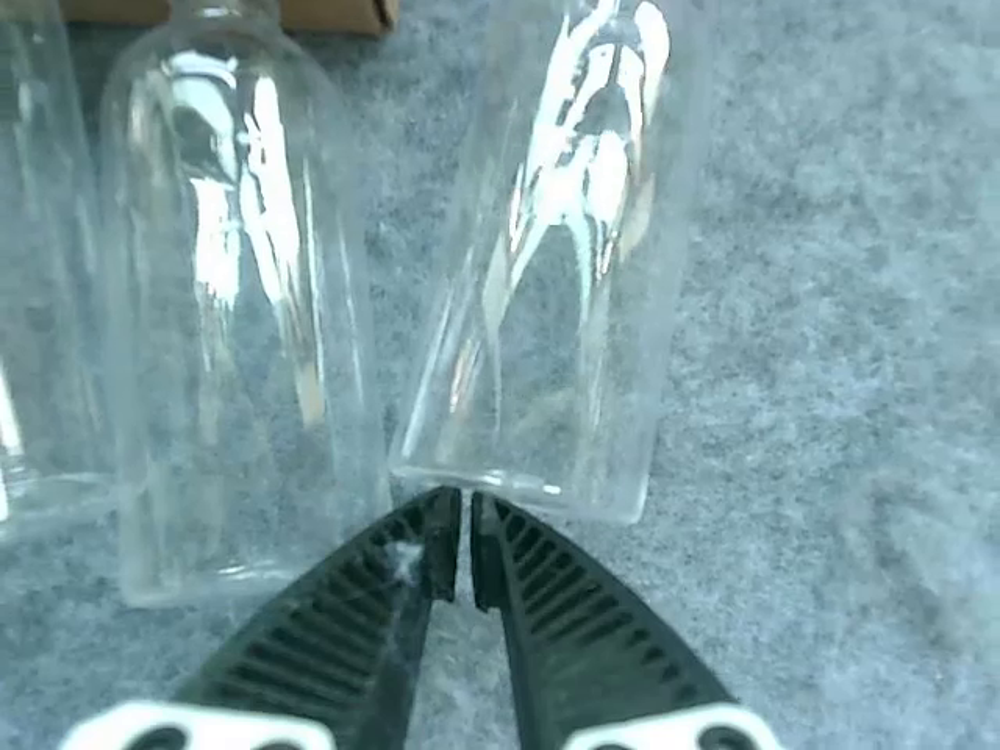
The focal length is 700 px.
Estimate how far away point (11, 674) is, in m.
0.128
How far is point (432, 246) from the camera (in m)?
0.143
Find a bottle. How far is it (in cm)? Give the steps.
Pixel: (252, 460)
Endpoints: (110, 306), (367, 292)
Size in the image = sqrt((367 - 110)^2 + (306 - 292)^2) = 257 px
Real size: about 5.0 cm
Depth = focal length * real size / size in the image = 700 * 5.0 / 257 = 13.6 cm
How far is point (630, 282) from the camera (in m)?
0.143
